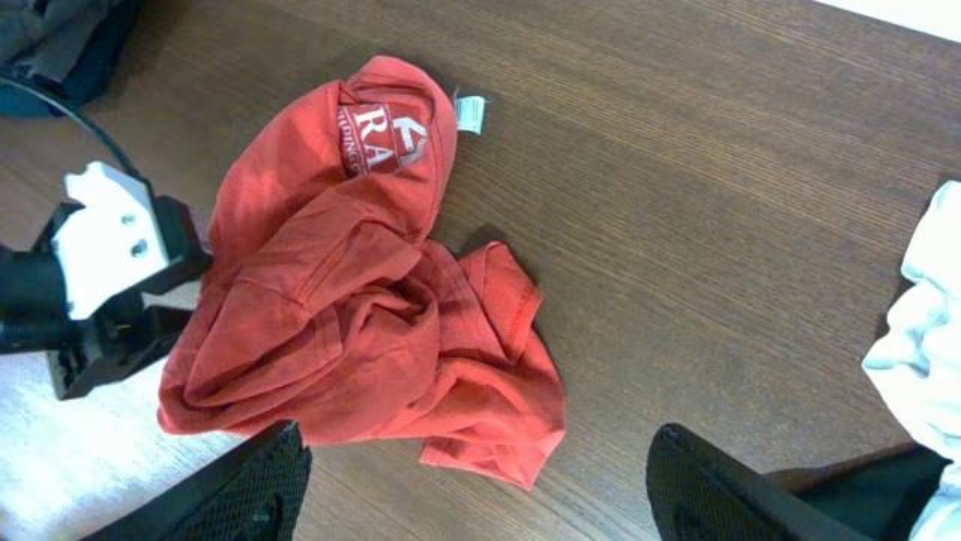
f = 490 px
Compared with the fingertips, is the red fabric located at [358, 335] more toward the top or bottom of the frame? top
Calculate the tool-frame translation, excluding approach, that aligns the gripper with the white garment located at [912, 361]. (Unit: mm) right by 275mm / down by 109mm
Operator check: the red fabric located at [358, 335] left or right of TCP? left
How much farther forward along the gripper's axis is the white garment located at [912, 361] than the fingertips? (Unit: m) roughly 0.18m
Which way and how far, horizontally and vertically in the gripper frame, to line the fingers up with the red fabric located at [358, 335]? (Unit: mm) left by 78mm / down by 98mm
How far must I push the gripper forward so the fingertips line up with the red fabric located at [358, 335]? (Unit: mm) roughly 196mm
